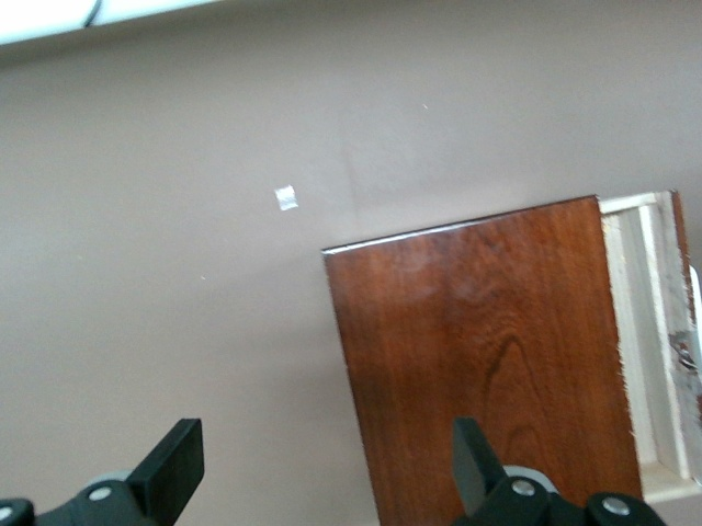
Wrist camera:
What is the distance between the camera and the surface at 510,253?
388 millimetres
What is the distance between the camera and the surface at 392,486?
413 millimetres
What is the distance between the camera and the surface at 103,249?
613 millimetres
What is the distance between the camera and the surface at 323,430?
626 millimetres
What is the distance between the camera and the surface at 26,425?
642 millimetres
